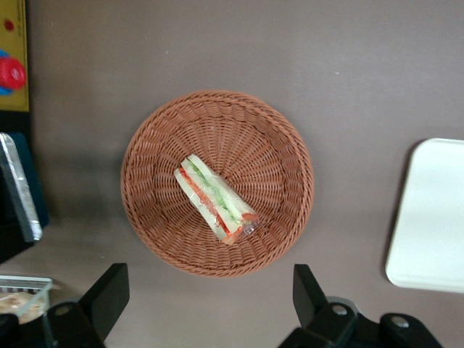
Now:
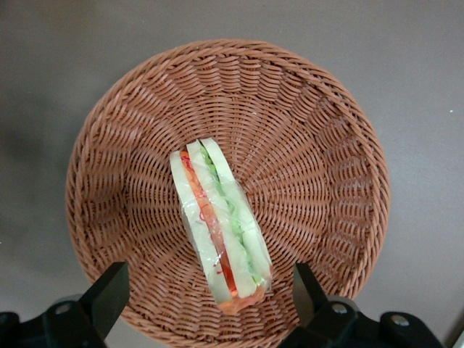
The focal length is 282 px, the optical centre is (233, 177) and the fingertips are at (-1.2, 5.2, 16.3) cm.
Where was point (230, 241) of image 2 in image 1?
[219, 208]
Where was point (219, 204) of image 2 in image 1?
[208, 191]
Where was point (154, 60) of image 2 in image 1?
[155, 113]
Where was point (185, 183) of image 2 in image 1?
[187, 186]
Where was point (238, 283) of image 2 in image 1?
[229, 228]
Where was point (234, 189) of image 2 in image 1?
[214, 180]
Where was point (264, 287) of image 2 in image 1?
[242, 225]
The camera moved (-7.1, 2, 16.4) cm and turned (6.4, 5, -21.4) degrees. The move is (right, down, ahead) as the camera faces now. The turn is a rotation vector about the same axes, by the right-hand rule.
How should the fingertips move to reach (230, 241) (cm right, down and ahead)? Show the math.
Match in image 1: (219, 208)
Lens distortion: small
With the camera's turn undone = (219, 208) rotated by (-6.4, -5, 21.4) degrees = (178, 228)
Parallax in x = 178 − 230 = -52 px
Pixels from centre = 178 − 233 = -55 px
Depth = (focal length × move right − pixels from centre × move ahead) ÷ parallax = (282 × (-7.1) − (-55) × 16.4) ÷ (-52) = (-2002.2 − (-902)) ÷ (-52) = -1100.2 ÷ (-52) = 21.2 cm
Right of the camera = (x − centre x) × depth ÷ focal length = (230 − 233) × 21.2 ÷ 282 = -0.2 cm
Down from the camera = (y − centre y) × depth ÷ focal length = (241 − 177) × 21.2 ÷ 282 = 4.8 cm
Offset = (right, down, depth) − fingertips = (-0.2, 4.8, 21.2) − (-1.2, 5.2, 16.3) = (1.0, -0.4, 4.9) cm
Between the fingers? no
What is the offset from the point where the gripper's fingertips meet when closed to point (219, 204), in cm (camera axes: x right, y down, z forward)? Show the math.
Match in image 1: (208, 191)
Lens distortion: small
With the camera's turn undone = (208, 191) rotated by (-6.4, -5, 21.4) degrees = (174, 208)
Parallax in x = 174 − 219 = -45 px
Pixels from centre = 174 − 233 = -59 px
Depth = (focal length × move right − pixels from centre × move ahead) ÷ parallax = (282 × (-7.1) − (-59) × 16.4) ÷ (-45) = (-2002.2 − (-967.6)) ÷ (-45) = -1034.6 ÷ (-45) = 23.0 cm
Right of the camera = (x − centre x) × depth ÷ focal length = (219 − 233) × 23.0 ÷ 282 = -1.1 cm
Down from the camera = (y − centre y) × depth ÷ focal length = (204 − 177) × 23.0 ÷ 282 = 2.2 cm
Offset = (right, down, depth) − fingertips = (-1.1, 2.2, 23.0) − (-1.2, 5.2, 16.3) = (0.1, -3.0, 6.7) cm
Between the fingers? no
